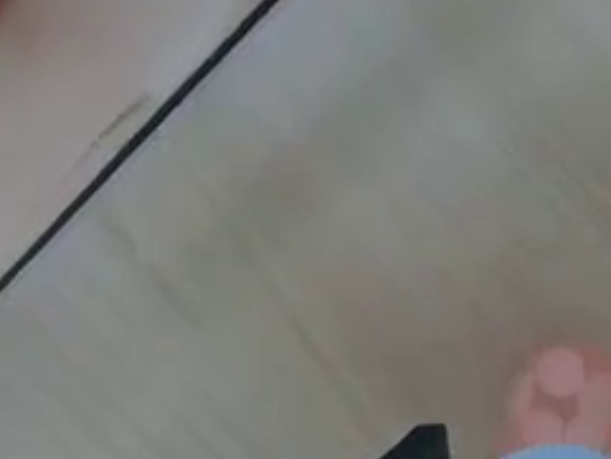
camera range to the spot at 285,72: 14.5 cm.
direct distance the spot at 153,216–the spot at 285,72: 3.4 cm.
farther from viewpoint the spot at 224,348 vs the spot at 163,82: The spot at 163,82.
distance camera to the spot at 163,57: 19.7 cm.
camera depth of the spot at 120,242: 15.3 cm.
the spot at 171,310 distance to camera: 15.2 cm.
